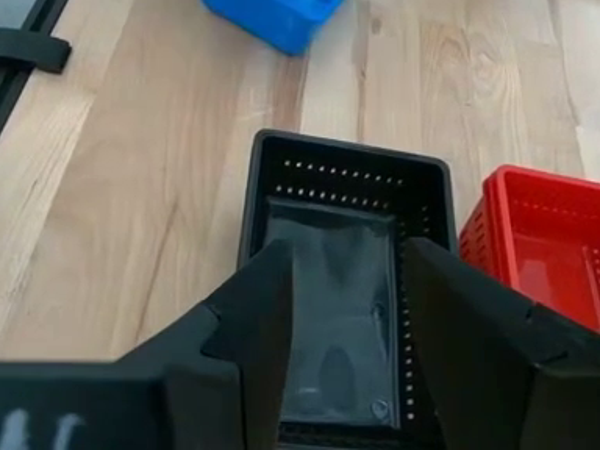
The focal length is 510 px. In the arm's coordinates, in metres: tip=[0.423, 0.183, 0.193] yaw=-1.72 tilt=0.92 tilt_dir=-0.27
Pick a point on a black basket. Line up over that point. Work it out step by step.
Black basket: pixel (375, 185)
Where the gripper would land: (261, 391)
Error right in the image ≈ 0.060 m
Error up in the image ≈ 0.112 m
Image right, in the arm's axes = (cos(yaw), sin(yaw)) = (cos(-1.72), sin(-1.72)) = (-0.149, -0.989)
Image up, in the arm's axes = (-sin(yaw), cos(yaw)) = (0.989, -0.149)
Move = error right · image right + error up · image up = 0.060 · (-0.149, -0.989) + 0.112 · (0.989, -0.149) = (0.102, -0.076) m
New position = tip + move = (0.423, 0.183) + (0.102, -0.076) = (0.525, 0.107) m
Length of the move = √(0.102² + (-0.076)²) = 0.127 m
Lined up already (within 0.02 m)? 0.127 ≥ 0.02, so no
